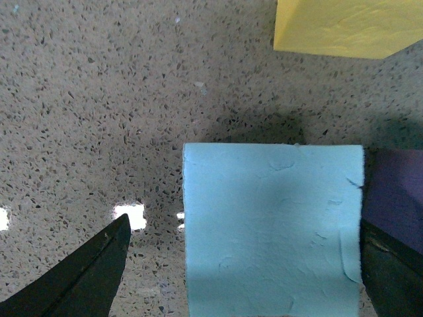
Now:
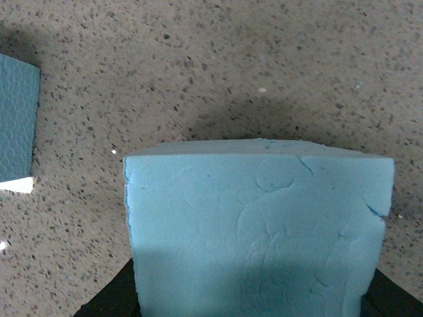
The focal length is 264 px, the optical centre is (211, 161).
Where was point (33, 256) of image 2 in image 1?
out of view
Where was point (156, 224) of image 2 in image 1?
moved
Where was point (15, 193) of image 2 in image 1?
out of view
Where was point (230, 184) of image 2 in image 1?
moved
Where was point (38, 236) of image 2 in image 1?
out of view
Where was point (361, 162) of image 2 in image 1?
moved
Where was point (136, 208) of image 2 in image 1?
moved
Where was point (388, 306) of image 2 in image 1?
on the gripper
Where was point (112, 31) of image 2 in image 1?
out of view
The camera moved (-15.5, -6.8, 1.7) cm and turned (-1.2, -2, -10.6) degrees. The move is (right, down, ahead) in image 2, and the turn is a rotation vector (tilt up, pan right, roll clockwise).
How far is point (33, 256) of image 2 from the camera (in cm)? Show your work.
In image 1: out of view, so can't triangulate
Depth by eye ≈ 14.0 cm
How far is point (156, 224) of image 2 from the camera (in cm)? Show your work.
In image 1: it moved, so can't triangulate
Depth by eye ≈ 6.1 cm
